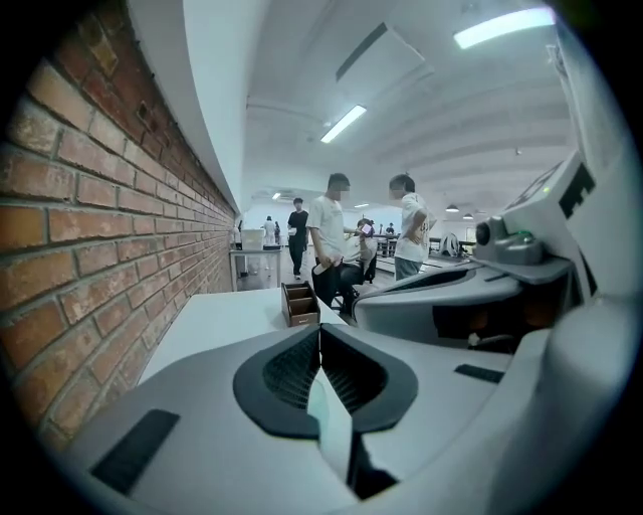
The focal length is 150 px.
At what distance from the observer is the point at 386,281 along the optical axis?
3.093 m

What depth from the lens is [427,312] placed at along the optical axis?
0.064 m

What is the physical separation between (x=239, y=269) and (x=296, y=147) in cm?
296.6

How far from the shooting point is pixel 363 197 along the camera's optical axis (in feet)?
13.028

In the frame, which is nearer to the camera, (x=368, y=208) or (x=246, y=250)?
(x=246, y=250)

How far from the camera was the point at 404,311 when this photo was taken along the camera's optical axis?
2.85 inches

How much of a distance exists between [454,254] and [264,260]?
4049 mm

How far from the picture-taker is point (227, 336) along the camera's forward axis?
1.238ft

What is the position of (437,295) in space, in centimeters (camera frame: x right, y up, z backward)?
(6.1, -2.2, -6.5)

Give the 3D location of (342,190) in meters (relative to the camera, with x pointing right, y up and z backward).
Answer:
(0.218, 0.607, -1.399)

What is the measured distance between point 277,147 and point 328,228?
2.721 meters

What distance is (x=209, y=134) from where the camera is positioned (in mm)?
399

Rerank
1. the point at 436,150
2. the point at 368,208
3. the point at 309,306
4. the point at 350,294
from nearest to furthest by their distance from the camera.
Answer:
the point at 309,306, the point at 350,294, the point at 436,150, the point at 368,208

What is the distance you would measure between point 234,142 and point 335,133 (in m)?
1.928

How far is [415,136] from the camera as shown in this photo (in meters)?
2.455

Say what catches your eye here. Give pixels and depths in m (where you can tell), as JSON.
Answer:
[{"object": "brick wall", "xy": [89, 251]}, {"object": "organizer", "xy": [298, 301], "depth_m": 0.476}]

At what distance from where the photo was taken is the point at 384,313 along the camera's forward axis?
0.267ft
